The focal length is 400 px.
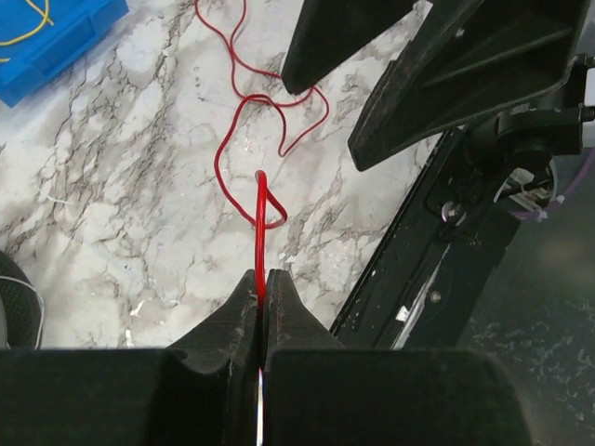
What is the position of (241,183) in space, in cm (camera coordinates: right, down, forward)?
(-6.0, -4.2, 42.9)

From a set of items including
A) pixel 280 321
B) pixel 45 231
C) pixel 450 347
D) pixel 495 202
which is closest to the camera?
pixel 280 321

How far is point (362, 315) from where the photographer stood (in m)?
0.432

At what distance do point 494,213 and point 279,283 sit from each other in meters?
0.425

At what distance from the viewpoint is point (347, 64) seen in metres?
0.474

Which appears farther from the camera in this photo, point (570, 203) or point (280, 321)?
point (570, 203)

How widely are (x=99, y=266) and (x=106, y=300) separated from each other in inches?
1.36

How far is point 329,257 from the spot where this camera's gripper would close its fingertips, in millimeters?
291

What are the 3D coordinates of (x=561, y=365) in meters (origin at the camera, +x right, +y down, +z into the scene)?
(0.305, 0.165, 0.467)

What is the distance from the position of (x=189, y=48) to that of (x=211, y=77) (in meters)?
0.041

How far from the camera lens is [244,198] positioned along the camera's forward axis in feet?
1.402

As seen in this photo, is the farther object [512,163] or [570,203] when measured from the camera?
[570,203]

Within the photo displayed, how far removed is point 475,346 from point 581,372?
0.140 metres

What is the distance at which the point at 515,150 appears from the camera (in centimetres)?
37.2

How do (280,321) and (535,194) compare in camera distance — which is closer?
(280,321)

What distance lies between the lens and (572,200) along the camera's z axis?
19.79 inches

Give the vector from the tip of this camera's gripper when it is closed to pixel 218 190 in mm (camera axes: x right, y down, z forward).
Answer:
(-73, -55, 274)

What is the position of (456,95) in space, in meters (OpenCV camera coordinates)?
(0.058, -0.047, 0.149)

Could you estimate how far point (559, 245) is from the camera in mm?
490

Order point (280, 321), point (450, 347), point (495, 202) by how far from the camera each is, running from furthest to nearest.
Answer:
point (495, 202) > point (450, 347) > point (280, 321)

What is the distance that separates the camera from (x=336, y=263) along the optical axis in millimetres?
436

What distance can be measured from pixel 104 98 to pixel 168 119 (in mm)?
68

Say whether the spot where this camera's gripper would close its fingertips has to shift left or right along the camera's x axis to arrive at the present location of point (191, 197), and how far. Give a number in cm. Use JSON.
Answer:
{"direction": "left", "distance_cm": 9.9}

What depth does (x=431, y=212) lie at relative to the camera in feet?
1.520

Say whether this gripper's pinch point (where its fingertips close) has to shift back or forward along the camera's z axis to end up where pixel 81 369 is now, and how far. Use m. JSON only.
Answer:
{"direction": "back", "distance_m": 0.116}

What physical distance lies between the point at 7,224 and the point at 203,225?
0.186m

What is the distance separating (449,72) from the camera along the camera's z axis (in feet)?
0.451
